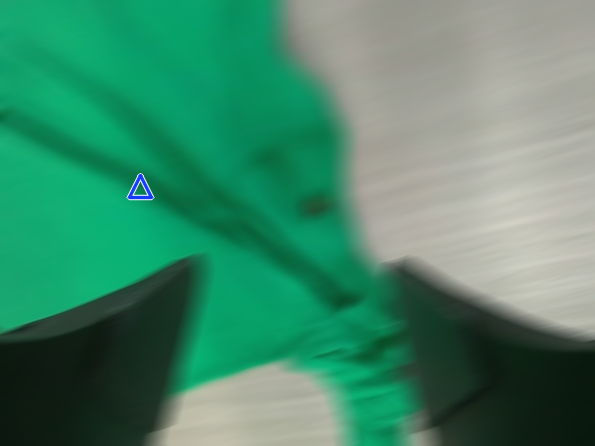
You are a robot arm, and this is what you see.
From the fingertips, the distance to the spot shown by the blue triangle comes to 194 millimetres.
